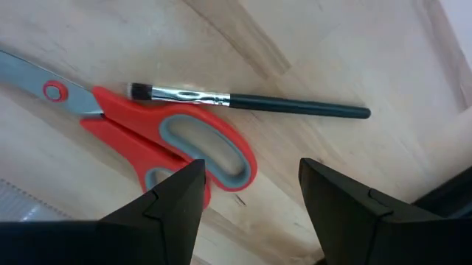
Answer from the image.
Is moving the gripper left a move away from the red scissors?

No

Gripper fingertips to the thin paintbrush, straight line: more than 18 millimetres?

Yes

Relative to where the red scissors is in the frame, is the thin paintbrush up or down?

Up

